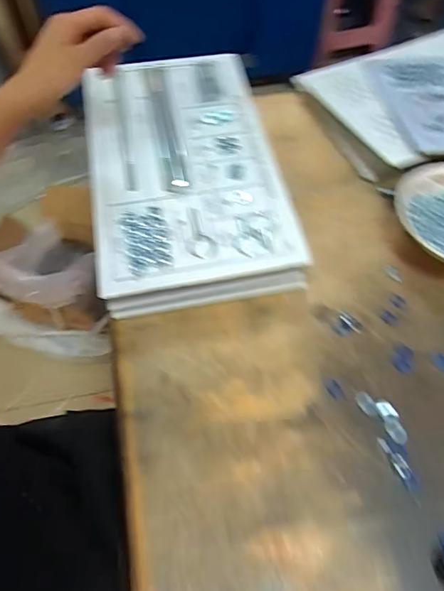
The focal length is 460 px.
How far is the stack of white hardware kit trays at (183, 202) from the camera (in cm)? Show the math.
Opposite edges: (163, 60), (203, 304)
Physical size: about 32.5 cm
Size in the image = sqrt((203 - 163)^2 + (304 - 60)^2) = 247 px
Distance from the camera = focal length * physical size / size in the image = 460 * 32.5 / 247 = 60.5 cm
